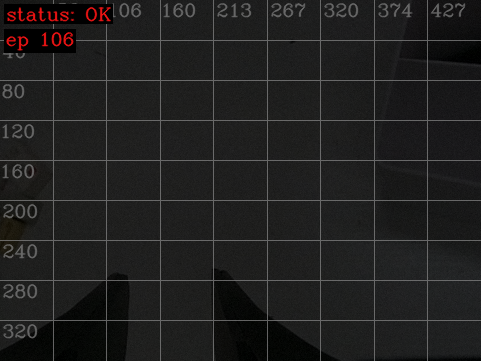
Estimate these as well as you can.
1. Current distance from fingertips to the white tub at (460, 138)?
205mm.
